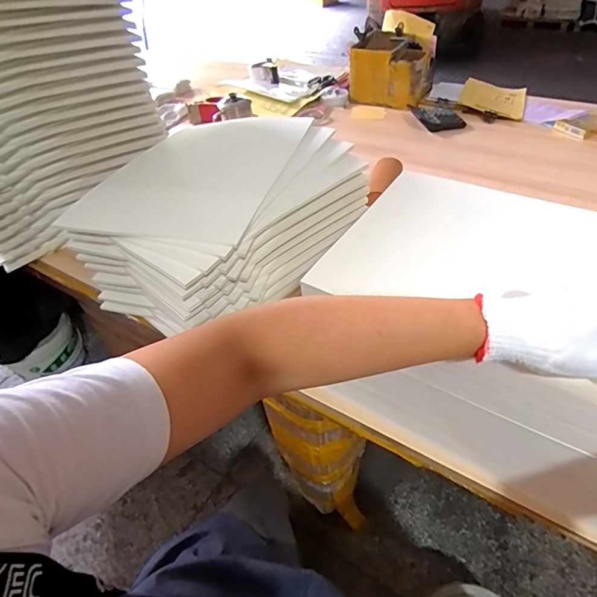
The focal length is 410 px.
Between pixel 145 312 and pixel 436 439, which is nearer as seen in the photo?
pixel 436 439

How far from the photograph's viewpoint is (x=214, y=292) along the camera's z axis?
0.524 metres

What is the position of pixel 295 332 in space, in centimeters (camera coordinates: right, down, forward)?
(-0.2, 2.6, 32.3)

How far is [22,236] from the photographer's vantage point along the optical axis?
797 millimetres

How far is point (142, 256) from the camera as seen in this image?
0.546m

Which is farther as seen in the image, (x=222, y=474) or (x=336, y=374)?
(x=222, y=474)

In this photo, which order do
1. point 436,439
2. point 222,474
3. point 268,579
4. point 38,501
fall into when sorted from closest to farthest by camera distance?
1. point 38,501
2. point 436,439
3. point 268,579
4. point 222,474

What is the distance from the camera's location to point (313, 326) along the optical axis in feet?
1.059

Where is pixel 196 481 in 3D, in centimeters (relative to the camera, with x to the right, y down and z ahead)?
(-31.6, 57.1, 134.5)

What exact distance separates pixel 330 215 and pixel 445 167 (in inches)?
19.60

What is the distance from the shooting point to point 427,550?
45.29 inches

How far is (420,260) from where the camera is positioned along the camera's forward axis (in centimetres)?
48.9

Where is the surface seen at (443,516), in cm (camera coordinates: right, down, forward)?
(42.3, 62.7, 120.4)

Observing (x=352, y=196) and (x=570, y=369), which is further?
(x=352, y=196)

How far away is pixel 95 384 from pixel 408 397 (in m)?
0.356

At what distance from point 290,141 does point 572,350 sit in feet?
1.758

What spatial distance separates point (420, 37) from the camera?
1265mm

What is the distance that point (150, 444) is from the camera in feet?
0.892

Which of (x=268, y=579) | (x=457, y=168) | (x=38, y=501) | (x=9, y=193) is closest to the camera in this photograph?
(x=38, y=501)

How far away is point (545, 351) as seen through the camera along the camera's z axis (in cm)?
28.6

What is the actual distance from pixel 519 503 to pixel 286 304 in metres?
0.338

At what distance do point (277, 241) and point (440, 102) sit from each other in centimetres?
92.2

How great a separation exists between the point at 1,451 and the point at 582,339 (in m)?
0.345
